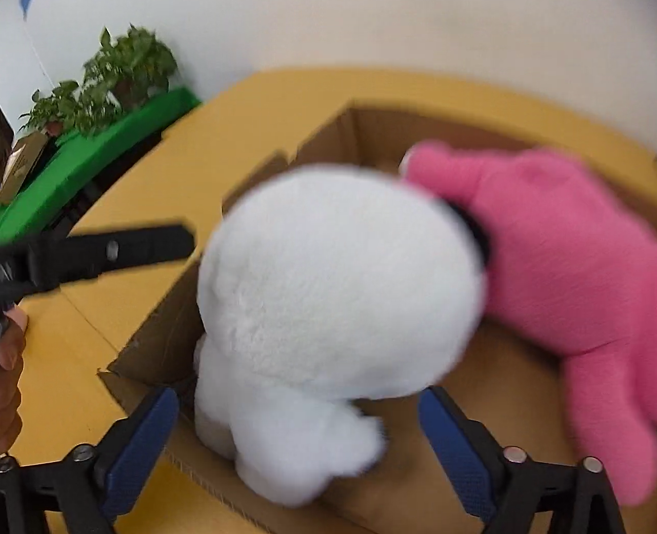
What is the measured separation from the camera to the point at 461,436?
0.08 meters

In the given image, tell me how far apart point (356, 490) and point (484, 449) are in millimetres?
123

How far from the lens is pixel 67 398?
0.22 m

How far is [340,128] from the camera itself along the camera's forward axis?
27.3 cm

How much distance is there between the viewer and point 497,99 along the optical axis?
19.68 inches

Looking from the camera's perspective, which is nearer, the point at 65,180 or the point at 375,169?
the point at 375,169

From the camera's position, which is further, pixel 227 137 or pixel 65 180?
pixel 65 180

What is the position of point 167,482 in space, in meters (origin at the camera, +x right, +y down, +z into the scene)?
(-0.117, 0.159, 0.170)

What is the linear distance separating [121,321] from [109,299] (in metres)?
0.05

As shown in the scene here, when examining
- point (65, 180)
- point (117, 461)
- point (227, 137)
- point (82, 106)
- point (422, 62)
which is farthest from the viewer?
point (82, 106)

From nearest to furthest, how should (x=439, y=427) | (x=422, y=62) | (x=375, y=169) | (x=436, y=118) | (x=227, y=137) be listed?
(x=439, y=427)
(x=436, y=118)
(x=375, y=169)
(x=227, y=137)
(x=422, y=62)

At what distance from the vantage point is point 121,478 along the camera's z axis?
55 millimetres

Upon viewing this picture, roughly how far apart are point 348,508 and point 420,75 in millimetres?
771

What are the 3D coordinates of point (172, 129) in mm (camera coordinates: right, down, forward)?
(-354, -334, 623)

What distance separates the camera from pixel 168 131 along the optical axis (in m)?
0.61

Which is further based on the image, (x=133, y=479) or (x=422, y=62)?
(x=422, y=62)

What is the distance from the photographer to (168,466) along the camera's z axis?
17.9 cm

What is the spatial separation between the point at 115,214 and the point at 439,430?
52.4 cm

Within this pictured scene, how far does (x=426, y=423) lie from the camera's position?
0.334 ft

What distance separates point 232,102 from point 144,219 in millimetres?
412

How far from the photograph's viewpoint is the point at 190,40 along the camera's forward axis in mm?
777

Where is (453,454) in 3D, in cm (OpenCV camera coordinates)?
(4.1, 5.7, 8.1)

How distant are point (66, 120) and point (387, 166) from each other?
1342 mm
